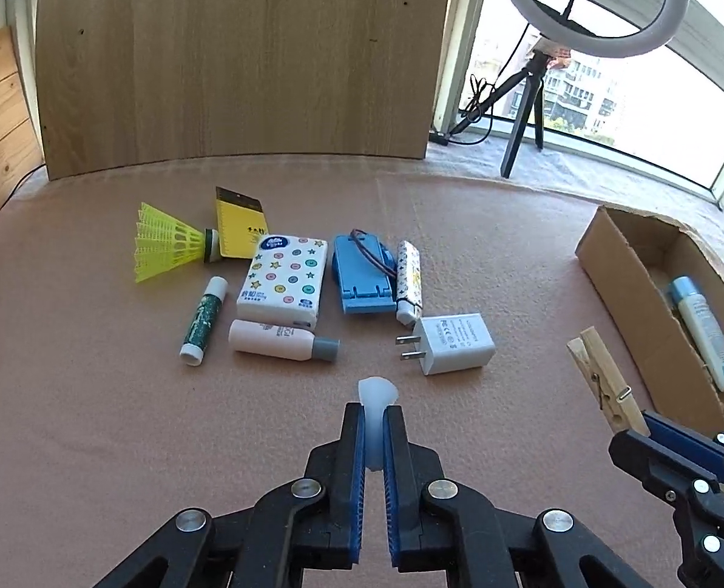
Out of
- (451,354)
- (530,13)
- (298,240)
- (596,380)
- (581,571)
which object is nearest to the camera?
(581,571)

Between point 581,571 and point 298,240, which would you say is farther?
point 298,240

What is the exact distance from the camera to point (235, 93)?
38.4 centimetres

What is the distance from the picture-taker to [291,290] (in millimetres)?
242

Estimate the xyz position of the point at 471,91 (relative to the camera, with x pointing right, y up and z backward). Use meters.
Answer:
(0.162, 0.307, -0.485)

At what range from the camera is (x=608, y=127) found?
23.40 inches

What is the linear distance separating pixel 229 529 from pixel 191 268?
10.09 inches

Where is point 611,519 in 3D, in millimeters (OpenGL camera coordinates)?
(163, -145, -169)

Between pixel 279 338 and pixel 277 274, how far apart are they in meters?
0.047

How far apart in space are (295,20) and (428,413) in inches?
16.71

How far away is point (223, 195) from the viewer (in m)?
0.322

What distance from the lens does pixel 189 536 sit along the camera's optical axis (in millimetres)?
59

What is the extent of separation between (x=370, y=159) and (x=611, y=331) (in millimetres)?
336

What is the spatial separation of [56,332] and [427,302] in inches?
12.02

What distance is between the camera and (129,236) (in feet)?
1.019

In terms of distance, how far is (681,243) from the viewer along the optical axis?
33.0 centimetres

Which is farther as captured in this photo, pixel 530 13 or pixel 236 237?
pixel 530 13

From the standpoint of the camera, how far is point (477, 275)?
312 millimetres

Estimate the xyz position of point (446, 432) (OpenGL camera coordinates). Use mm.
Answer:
(52, -84, -212)

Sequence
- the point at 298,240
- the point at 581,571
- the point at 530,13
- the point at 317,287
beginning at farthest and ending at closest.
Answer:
the point at 530,13 > the point at 298,240 > the point at 317,287 > the point at 581,571

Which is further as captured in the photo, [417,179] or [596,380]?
[417,179]

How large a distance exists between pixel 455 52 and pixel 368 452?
53.9 centimetres

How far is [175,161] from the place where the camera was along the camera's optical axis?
41.6 cm
